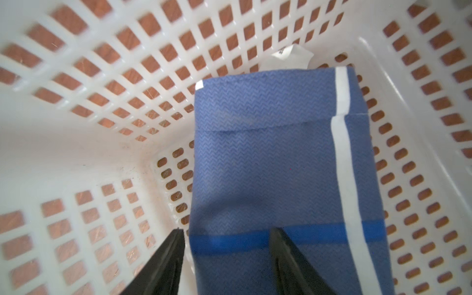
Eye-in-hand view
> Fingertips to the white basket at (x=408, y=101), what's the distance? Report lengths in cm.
14.7 centimeters from the fingertips.
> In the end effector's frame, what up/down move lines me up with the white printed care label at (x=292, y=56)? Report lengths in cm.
Shift 8.8 centimeters up.
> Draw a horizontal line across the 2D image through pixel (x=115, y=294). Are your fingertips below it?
No.
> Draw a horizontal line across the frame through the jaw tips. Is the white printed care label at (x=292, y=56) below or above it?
The white printed care label at (x=292, y=56) appears above the jaw tips in the frame.
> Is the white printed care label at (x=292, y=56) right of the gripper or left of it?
The white printed care label at (x=292, y=56)? right.
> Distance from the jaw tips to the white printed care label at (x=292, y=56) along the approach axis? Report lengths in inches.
2.9 inches forward.
